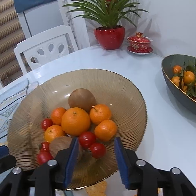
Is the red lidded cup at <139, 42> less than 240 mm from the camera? no
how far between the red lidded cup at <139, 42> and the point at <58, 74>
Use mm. 351
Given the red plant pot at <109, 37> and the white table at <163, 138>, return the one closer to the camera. white table
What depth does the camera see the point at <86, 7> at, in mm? 449
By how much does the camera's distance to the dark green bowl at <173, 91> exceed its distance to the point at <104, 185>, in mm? 78
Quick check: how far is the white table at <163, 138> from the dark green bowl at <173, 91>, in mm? 106
